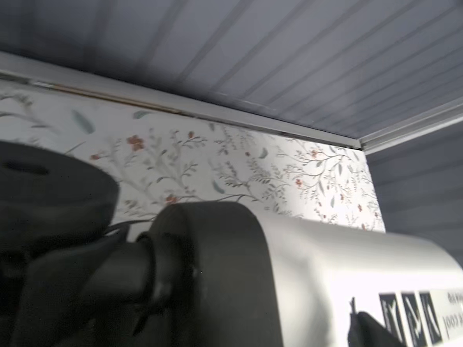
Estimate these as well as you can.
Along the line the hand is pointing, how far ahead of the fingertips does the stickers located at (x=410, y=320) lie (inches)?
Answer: 0.8 in
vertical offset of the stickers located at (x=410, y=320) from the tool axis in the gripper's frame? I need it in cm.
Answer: 2.4 cm down
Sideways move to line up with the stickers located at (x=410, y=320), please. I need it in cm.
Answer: 9.1 cm to the right
